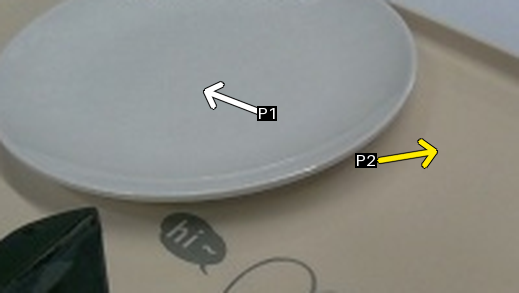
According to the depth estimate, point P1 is 28.9 cm from the camera.
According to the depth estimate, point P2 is 24.3 cm from the camera.
